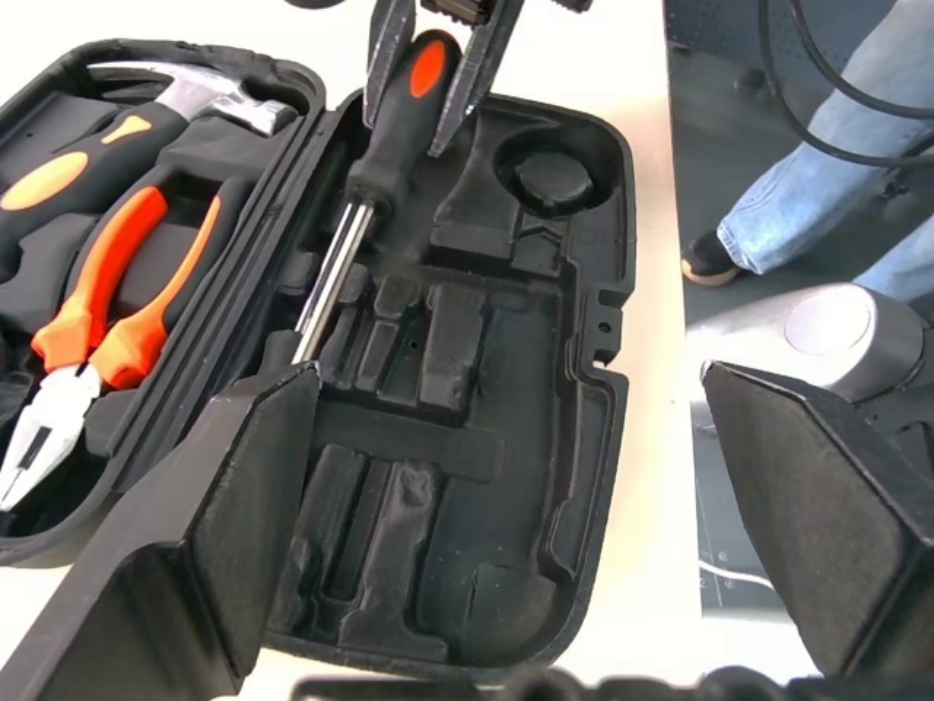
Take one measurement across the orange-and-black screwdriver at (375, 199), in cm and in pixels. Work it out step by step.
True size ≈ 1.8 cm
Opposite edges: (349, 188), (394, 208)
Size in pixels = √((394 − 349)² + (208 − 188)²) = 49 px
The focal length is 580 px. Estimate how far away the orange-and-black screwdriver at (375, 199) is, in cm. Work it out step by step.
Depth = focal length × true size ÷ size in pixels = 580 × 1.8 ÷ 49 = 21.3 cm
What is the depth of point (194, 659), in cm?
6.4
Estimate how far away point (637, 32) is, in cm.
37.1
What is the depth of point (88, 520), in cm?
17.2
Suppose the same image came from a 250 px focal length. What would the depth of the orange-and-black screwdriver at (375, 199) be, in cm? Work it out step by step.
Depth = focal length × true size ÷ size in pixels = 250 × 1.8 ÷ 49 = 9.2 cm
